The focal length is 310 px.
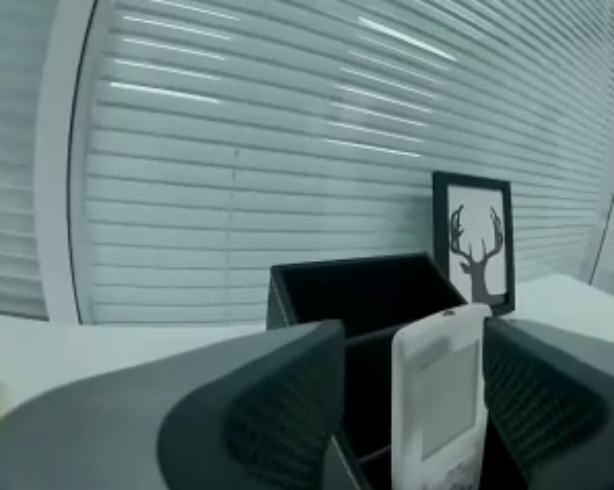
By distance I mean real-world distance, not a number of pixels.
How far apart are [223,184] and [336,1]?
23.3cm

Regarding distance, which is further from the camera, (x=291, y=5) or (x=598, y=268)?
(x=598, y=268)

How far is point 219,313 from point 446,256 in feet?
0.907

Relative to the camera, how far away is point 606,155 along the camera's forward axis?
515mm

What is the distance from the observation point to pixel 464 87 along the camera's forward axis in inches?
13.85

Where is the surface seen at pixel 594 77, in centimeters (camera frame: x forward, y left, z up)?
(41.1, -60.7, 34.3)

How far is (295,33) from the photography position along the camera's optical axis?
28.4 centimetres

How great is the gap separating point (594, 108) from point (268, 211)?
2.332 feet

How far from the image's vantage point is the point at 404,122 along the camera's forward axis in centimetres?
35.2

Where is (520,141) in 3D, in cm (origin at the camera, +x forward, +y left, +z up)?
(41.4, -35.0, 16.4)

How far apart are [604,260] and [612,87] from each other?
1.714 ft

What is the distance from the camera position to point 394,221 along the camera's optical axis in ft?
1.321

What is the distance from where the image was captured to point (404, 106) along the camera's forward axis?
343 mm

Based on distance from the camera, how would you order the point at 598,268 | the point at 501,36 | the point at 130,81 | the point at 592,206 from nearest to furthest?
the point at 130,81, the point at 501,36, the point at 592,206, the point at 598,268

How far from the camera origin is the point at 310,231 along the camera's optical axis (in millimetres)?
377

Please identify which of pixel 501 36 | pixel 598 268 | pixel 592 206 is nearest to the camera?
pixel 501 36

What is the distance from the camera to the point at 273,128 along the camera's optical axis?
0.320m

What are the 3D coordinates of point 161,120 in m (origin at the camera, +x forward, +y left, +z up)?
(0.291, 0.146, 0.111)

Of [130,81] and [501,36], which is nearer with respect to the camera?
[130,81]

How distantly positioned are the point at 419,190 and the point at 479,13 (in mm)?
279

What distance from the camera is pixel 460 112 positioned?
366 mm

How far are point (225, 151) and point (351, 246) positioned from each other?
0.615ft
